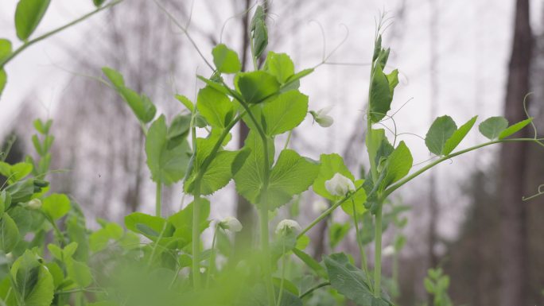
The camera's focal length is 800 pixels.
The camera depth at point x=442, y=132 is 0.828 m.
The pair of leaves seen at x=280, y=174 lies at roughly 0.783 m from the camera.
The distance between the lens and the broad green leaf seen at x=253, y=168 is 0.765 m.
From the lens, the green stem seen at x=448, y=157 is about 0.811 m away.
From the viewpoint of this photo, point x=277, y=160 is 0.775 m away.
The real-world distance between the green stem seen at x=448, y=157 and the broad green leaf seen at x=253, y=168 is approximately 0.202 m.
